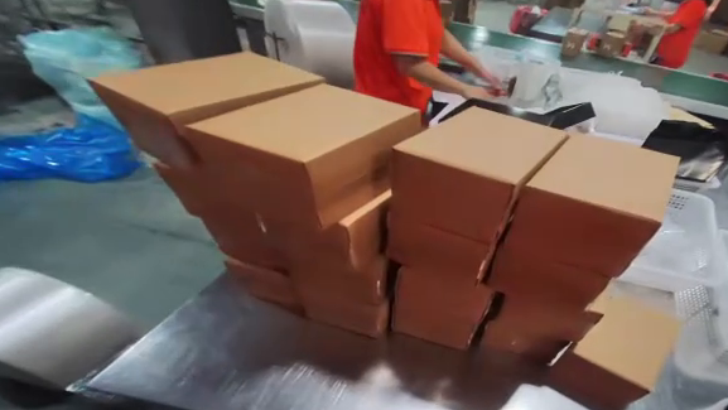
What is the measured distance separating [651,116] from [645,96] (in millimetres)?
144

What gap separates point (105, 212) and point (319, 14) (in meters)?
1.49

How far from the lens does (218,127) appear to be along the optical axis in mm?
461

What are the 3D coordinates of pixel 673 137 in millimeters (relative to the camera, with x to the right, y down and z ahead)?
(784, -249, 934)

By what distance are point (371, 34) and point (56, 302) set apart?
4.272 feet

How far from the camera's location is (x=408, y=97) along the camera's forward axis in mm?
1512

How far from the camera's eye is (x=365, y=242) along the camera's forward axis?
0.53 meters

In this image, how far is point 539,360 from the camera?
58.9 centimetres

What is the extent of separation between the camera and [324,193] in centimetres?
44.1

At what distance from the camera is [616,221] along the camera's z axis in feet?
1.09

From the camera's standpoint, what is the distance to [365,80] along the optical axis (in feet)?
4.70

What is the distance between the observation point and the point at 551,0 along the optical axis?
6385mm

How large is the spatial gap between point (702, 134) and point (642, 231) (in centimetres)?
92.4

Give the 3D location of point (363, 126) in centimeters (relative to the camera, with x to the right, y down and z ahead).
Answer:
(0.4, -10.4, 46.3)

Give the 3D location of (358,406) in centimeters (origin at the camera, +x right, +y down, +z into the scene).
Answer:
(-1.7, 39.3, 55.5)

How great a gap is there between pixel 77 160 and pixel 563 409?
8.979 ft

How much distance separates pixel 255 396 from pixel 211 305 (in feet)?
0.78

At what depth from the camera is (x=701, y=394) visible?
0.50 metres
